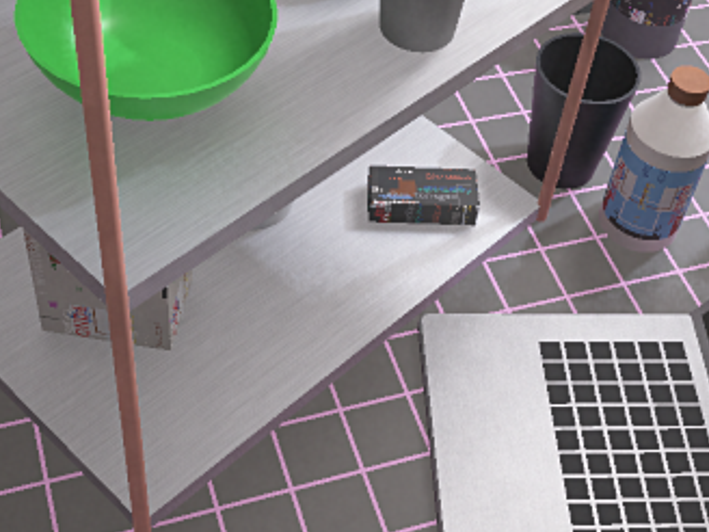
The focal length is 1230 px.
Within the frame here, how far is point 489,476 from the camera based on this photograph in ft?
2.723

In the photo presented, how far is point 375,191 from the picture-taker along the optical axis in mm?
951

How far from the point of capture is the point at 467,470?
2.729 feet

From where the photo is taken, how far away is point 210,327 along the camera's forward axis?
88.6 centimetres

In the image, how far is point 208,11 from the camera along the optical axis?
2.387 ft

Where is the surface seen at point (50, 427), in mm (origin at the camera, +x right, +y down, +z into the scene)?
(-200, 106, 825)

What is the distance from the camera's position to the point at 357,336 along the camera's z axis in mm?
891

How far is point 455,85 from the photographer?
741mm

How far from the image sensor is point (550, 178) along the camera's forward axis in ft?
3.146

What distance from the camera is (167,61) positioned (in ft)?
2.344
